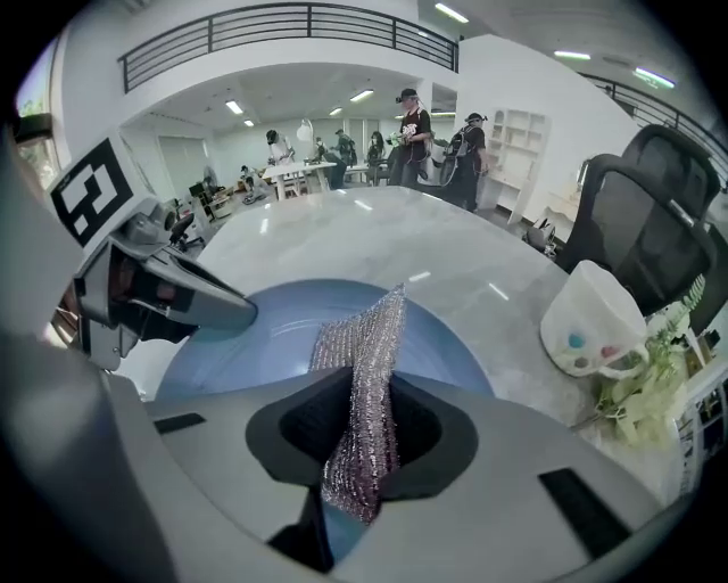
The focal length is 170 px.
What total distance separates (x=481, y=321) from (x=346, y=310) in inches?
5.73

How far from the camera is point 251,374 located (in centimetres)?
12.5

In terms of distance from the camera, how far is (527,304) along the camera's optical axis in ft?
0.587

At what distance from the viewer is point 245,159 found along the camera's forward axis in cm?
318.4

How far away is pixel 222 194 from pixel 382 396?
5749 mm

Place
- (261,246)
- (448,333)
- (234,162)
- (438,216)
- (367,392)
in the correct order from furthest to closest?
(234,162)
(438,216)
(261,246)
(448,333)
(367,392)

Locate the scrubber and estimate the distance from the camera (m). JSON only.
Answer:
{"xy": [365, 387], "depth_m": 0.081}

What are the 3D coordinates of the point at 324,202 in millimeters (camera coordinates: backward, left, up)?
(-473, 124, 247)

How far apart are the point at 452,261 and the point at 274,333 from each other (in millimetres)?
253

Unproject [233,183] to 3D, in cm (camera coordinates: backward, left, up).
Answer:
(-348.2, 351.1, 268.7)

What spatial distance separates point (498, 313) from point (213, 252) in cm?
50.7

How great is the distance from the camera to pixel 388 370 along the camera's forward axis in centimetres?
8.9

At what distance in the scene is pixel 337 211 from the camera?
0.409 meters

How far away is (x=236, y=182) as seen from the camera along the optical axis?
3.486 meters

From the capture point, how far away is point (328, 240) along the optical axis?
11.61 inches

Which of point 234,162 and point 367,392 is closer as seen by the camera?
point 367,392

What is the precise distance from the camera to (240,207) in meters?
3.476

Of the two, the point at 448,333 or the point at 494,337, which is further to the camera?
the point at 494,337
